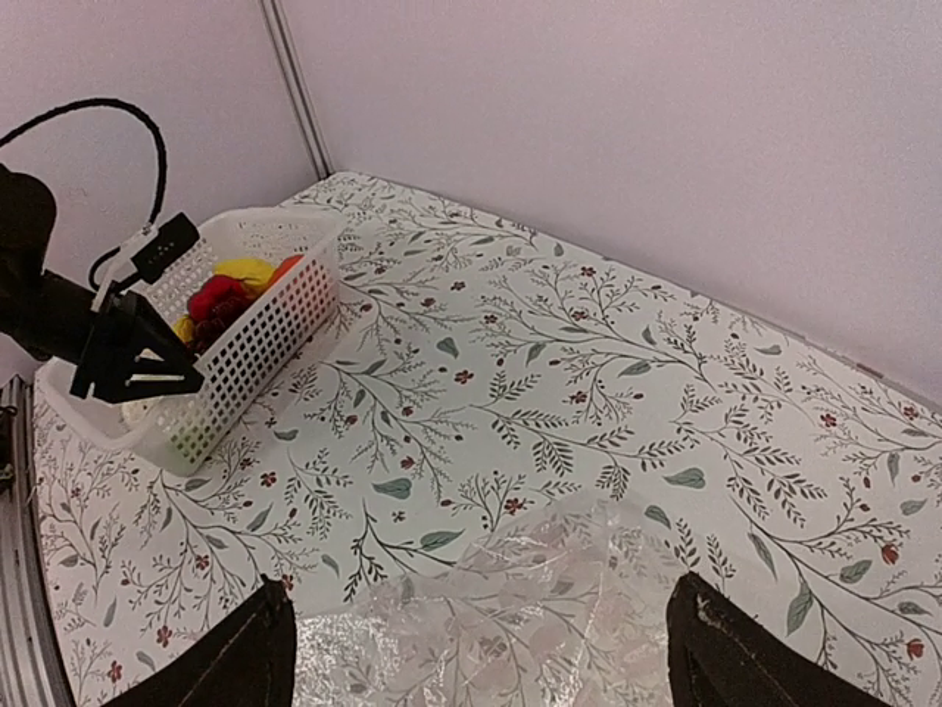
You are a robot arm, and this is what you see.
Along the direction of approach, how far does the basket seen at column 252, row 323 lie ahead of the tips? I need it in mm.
355 millimeters.

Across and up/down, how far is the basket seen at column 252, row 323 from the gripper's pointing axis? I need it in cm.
21.1 centimeters left, 8.0 centimeters down.

